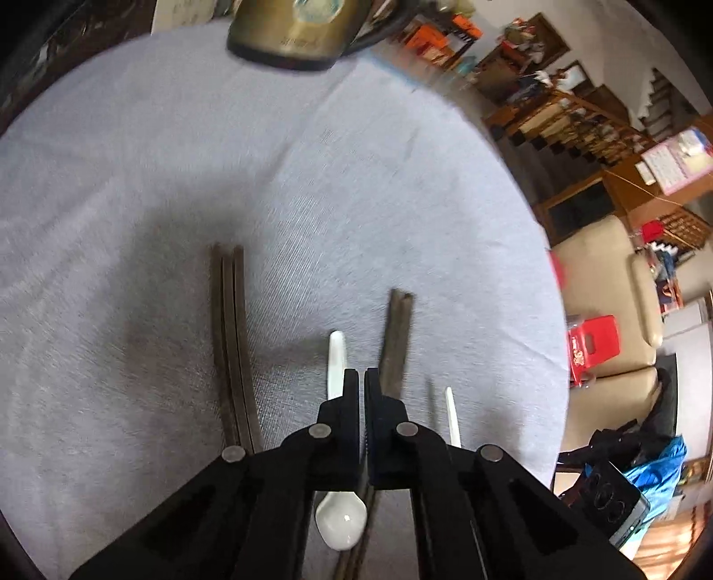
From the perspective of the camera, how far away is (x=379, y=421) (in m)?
0.091

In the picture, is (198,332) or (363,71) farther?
(363,71)

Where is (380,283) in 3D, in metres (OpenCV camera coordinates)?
(0.019, -0.017, 0.203)

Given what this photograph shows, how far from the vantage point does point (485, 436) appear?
0.703 ft

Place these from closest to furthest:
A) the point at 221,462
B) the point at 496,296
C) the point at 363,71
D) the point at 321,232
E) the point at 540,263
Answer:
the point at 221,462
the point at 321,232
the point at 496,296
the point at 363,71
the point at 540,263

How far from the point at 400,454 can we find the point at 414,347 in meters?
0.131

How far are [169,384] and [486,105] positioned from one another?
14.164 ft

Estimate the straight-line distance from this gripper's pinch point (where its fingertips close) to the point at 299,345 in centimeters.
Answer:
4.8

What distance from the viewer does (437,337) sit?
0.215 meters

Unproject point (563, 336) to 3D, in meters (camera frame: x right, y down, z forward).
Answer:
(0.341, 0.048, 0.354)

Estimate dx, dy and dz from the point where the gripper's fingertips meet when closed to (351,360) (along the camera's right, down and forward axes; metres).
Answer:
(-0.002, 0.000, 0.045)

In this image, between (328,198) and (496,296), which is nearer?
(328,198)

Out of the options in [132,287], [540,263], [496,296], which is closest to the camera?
[132,287]

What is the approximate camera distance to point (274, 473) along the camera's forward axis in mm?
61

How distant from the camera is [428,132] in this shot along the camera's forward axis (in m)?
0.318

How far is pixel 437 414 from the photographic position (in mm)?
196

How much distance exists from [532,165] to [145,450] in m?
3.027

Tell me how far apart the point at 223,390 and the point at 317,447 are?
8.7 cm

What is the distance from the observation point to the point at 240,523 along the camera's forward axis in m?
0.048

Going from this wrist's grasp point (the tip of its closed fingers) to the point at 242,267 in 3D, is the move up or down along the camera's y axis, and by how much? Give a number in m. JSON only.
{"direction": "up", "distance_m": 0.059}

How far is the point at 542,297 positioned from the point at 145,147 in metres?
0.502

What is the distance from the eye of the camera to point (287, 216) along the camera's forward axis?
18.2 cm

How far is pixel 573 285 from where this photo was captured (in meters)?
1.335

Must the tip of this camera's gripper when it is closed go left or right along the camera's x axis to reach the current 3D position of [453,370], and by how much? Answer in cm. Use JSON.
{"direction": "right", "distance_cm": 8.2}

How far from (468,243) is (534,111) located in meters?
2.951

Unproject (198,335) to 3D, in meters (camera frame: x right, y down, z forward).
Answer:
(-0.088, 0.016, 0.136)

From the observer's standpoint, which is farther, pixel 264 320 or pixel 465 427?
pixel 465 427
